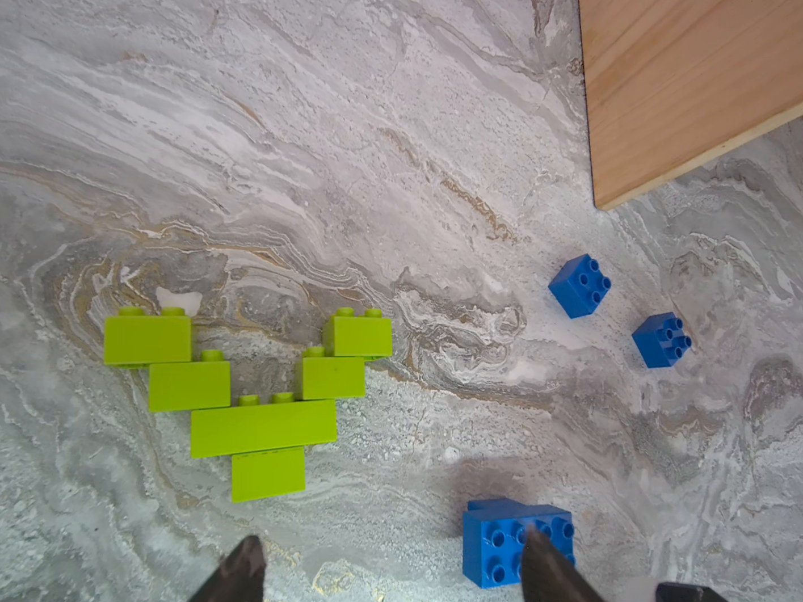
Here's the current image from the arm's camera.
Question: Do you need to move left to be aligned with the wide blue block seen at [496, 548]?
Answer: no

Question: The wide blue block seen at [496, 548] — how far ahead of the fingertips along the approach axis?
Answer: around 71 millimetres

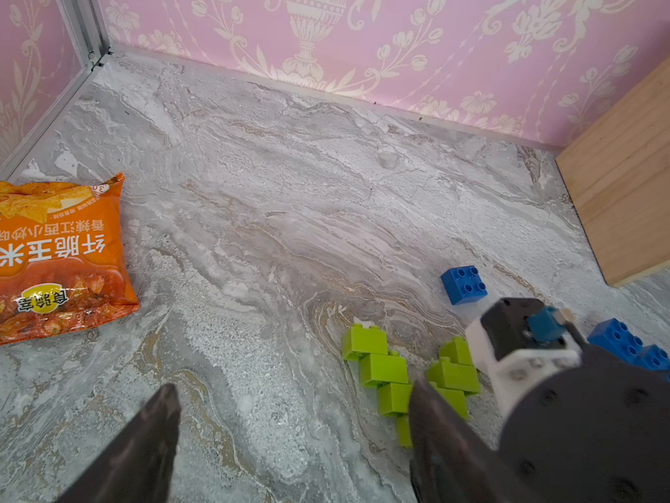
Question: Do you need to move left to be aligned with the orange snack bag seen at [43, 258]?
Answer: yes

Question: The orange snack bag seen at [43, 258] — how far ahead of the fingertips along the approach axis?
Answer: around 156 millimetres

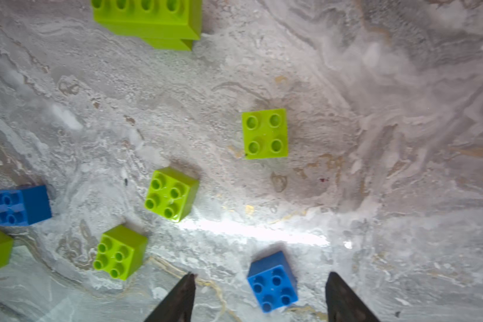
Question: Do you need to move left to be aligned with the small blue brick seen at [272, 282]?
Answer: no

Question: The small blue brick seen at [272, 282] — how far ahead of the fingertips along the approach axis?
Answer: around 39 millimetres

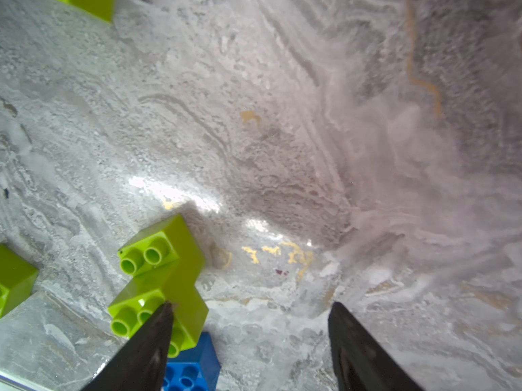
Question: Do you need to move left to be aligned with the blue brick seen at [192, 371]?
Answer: yes

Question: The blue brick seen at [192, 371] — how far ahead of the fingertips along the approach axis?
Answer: around 13 millimetres

